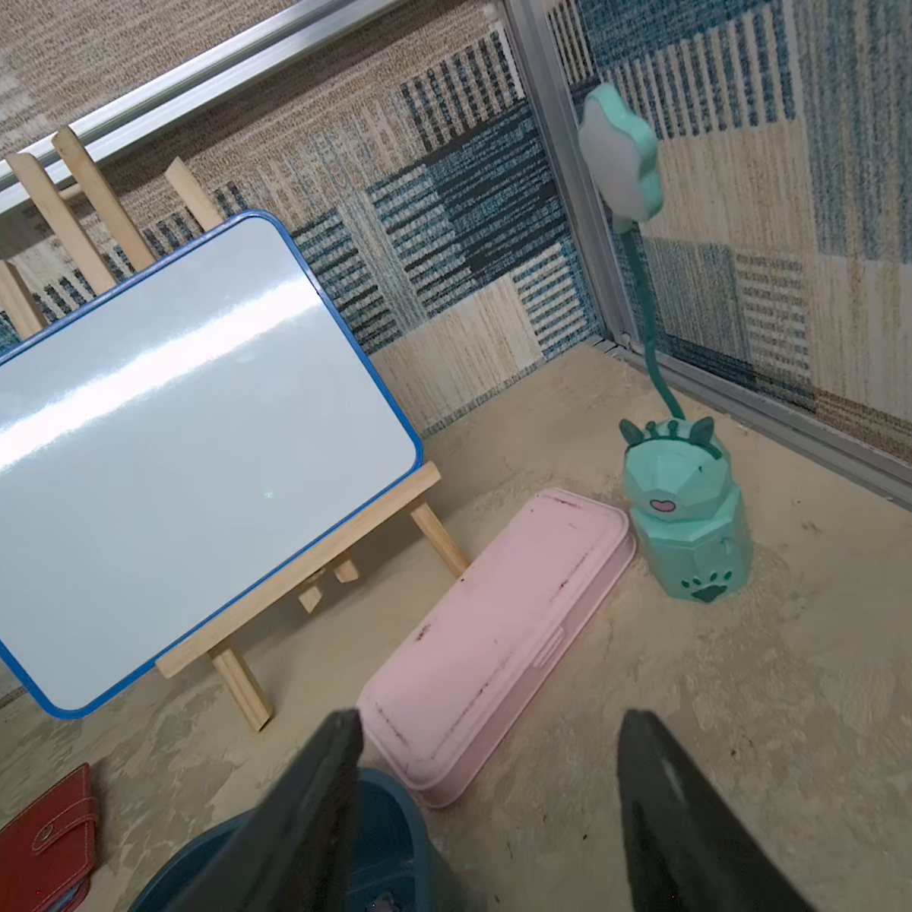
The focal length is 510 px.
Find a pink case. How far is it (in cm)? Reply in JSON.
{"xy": [439, 704], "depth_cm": 29.5}
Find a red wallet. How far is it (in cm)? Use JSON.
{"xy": [44, 850], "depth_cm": 35.8}
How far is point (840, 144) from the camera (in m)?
0.302
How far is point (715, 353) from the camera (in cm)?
53.3
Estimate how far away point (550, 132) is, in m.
0.540
